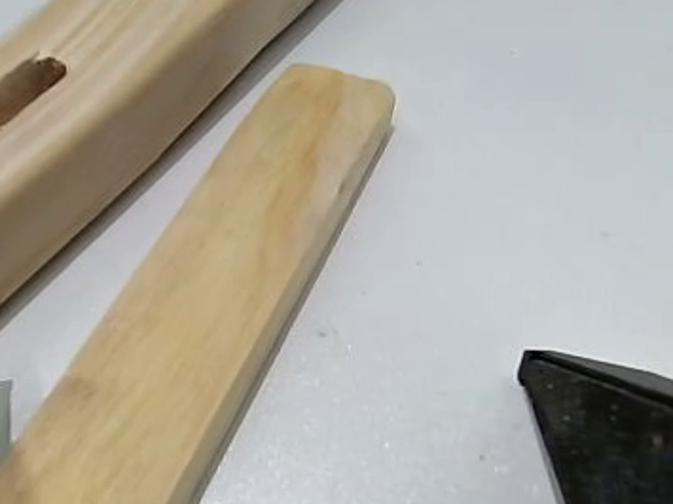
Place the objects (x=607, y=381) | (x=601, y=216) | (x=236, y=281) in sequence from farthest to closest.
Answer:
(x=601, y=216)
(x=236, y=281)
(x=607, y=381)

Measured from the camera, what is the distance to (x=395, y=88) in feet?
0.50

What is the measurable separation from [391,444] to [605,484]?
0.110 feet

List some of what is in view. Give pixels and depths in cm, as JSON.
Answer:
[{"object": "slotted leg", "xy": [27, 192], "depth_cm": 10.2}, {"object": "crossbar", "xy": [179, 400], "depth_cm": 9.0}]

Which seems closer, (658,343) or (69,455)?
(69,455)

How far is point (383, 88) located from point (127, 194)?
0.06m

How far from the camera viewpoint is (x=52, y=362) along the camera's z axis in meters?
0.10

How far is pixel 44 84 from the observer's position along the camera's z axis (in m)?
0.12

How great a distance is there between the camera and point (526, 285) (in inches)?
4.81

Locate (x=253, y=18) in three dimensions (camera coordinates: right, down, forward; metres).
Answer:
(-0.020, -0.055, 0.142)

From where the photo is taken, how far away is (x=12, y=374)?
0.335 ft

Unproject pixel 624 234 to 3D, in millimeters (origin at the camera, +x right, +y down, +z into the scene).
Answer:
(59, -3, 131)

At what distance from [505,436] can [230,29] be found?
105 mm

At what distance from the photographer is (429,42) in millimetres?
161

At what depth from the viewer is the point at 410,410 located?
0.11m

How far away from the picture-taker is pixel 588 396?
85mm

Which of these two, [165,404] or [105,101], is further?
[105,101]
